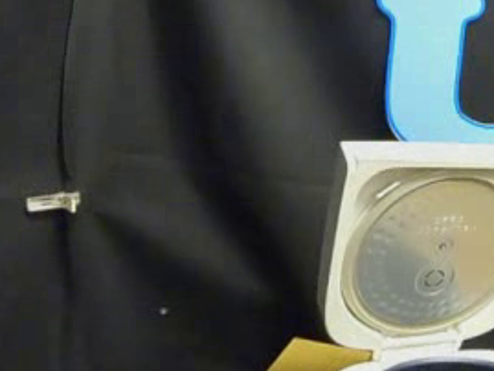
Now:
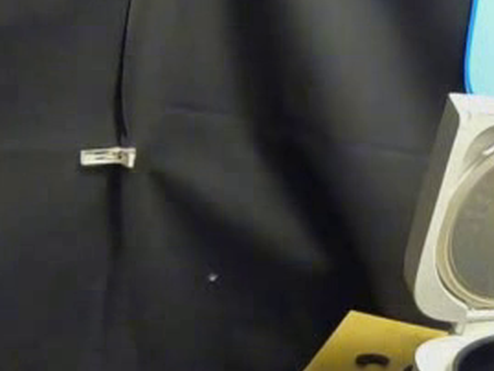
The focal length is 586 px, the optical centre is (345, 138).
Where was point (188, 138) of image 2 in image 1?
[129, 181]
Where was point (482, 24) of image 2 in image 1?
[400, 58]
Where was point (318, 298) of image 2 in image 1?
[262, 326]
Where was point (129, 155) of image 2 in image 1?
[73, 199]
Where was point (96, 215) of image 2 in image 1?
[47, 258]
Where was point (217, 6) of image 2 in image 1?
[149, 52]
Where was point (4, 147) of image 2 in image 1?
out of view
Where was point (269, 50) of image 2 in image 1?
[199, 92]
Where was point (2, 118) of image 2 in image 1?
out of view
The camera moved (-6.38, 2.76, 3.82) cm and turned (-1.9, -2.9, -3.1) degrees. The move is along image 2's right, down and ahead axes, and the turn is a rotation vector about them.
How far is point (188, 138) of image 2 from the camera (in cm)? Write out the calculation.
Match in image 1: (129, 181)
Lens distortion: too large to triangulate
Depth by eye ~ 87.5 cm
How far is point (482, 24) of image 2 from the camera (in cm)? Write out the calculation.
Match in image 1: (400, 58)
Lens distortion: too large to triangulate
Depth by eye ~ 81.2 cm
